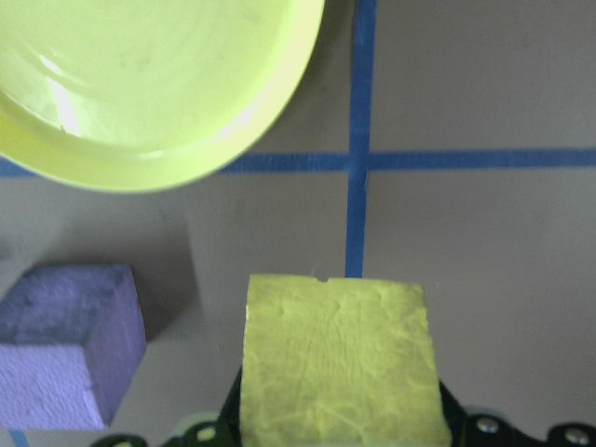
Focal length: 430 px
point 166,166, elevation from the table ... 1.7 cm.
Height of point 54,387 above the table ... 6.4 cm.
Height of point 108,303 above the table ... 3.6 cm.
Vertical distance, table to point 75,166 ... 1.8 cm.
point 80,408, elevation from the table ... 6.5 cm.
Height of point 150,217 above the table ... 0.0 cm.
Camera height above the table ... 20.8 cm.
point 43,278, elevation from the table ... 1.6 cm.
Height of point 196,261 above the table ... 0.0 cm.
